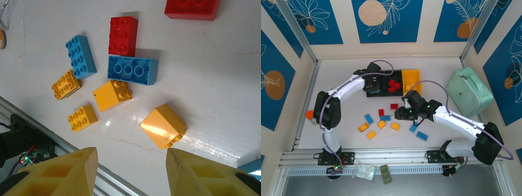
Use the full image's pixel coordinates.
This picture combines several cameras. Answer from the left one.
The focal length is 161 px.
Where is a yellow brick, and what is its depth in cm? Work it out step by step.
Position in the image: (163, 125)
Edge pixels: (150, 113), (177, 141)
Size in the image = sqrt((177 - 150)^2 + (141 - 113)^2) = 39 px
True size ≈ 4.2 cm
Distance = focal length * true size / size in the image = 161 * 4.2 / 39 = 17.3 cm
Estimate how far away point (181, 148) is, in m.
0.202
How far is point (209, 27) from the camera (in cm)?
16.8
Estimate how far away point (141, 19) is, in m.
0.208
